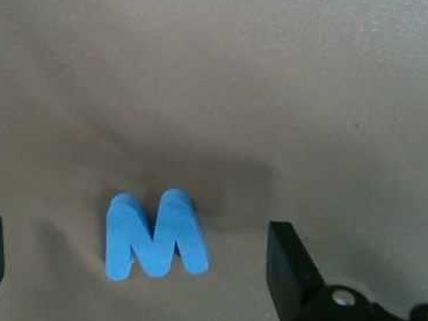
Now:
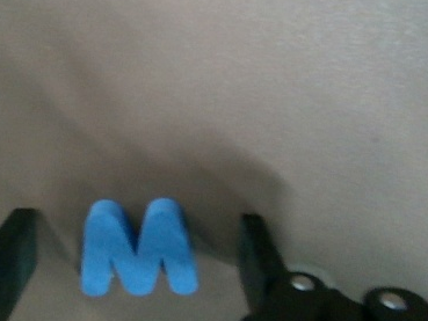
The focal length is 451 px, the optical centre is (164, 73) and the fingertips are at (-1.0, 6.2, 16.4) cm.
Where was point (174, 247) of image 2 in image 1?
[186, 231]
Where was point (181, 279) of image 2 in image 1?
[193, 260]
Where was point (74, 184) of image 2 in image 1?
[94, 178]
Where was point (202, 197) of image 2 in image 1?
[207, 185]
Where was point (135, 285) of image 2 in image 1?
[153, 268]
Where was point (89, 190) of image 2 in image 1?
[108, 183]
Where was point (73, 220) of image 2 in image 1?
[95, 213]
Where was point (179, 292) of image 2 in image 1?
[192, 272]
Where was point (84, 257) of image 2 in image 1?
[107, 246]
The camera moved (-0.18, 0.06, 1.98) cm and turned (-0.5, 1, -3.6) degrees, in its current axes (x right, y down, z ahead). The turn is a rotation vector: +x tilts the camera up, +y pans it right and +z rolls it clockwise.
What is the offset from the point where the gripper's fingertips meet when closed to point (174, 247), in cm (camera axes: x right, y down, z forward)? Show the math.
In image 1: (186, 231)
Lens distortion: small
Corrected for the turn = (186, 231) rotated by (0.5, -1, 3.6) degrees = (168, 227)
Shift in y = 227 - 247 = -20 px
Pixels from centre = 227 - 73 = 154 px
Depth = (focal length * move down - pixels from centre * move ahead) / shift = (451 * 0.06 - 154 * 1.98) / (-20) = (27.06 - 304.92) / (-20) = -277.86 / (-20) = 13.9 cm
Right of the camera = (x - centre x) * depth / focal length = (174 - 164) * 13.9 / 451 = 0.3 cm
Down from the camera = (y - centre y) * depth / focal length = (247 - 73) * 13.9 / 451 = 5.4 cm
Offset = (right, down, depth) - fingertips = (0.3, 5.4, 13.9) - (-1.0, 6.2, 16.4) = (1.3, -0.8, -2.5) cm
Between the fingers? maybe
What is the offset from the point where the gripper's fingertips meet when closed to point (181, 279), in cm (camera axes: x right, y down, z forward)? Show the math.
In image 1: (193, 260)
Lens distortion: small
Corrected for the turn = (193, 260) rotated by (0.5, -1, 3.6) degrees = (173, 256)
Shift in y = 256 - 279 = -23 px
Pixels from centre = 256 - 73 = 183 px
Depth = (focal length * move down - pixels from centre * move ahead) / shift = (451 * 0.06 - 183 * 1.98) / (-23) = (27.06 - 362.34) / (-23) = -335.28 / (-23) = 14.6 cm
Right of the camera = (x - centre x) * depth / focal length = (181 - 164) * 14.6 / 451 = 0.6 cm
Down from the camera = (y - centre y) * depth / focal length = (279 - 73) * 14.6 / 451 = 6.7 cm
Offset = (right, down, depth) - fingertips = (0.6, 6.7, 14.6) - (-1.0, 6.2, 16.4) = (1.6, 0.5, -1.8) cm
Between the fingers? yes
